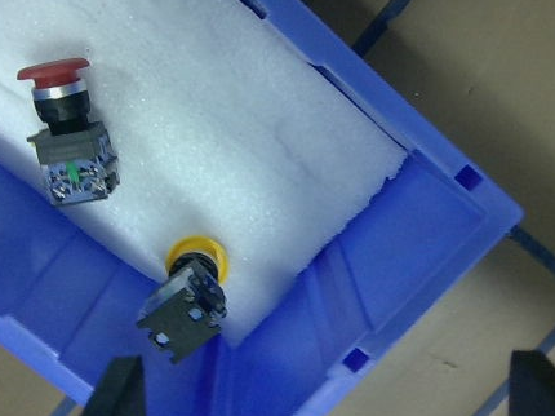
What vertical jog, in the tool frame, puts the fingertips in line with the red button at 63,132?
up by 50 mm
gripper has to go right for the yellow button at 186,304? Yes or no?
no
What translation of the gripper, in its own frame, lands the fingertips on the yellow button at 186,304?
left by 58 mm / down by 32 mm / forward by 134 mm
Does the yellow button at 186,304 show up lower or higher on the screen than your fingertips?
higher
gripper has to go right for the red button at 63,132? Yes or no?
no
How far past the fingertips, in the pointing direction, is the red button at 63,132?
approx. 177 mm
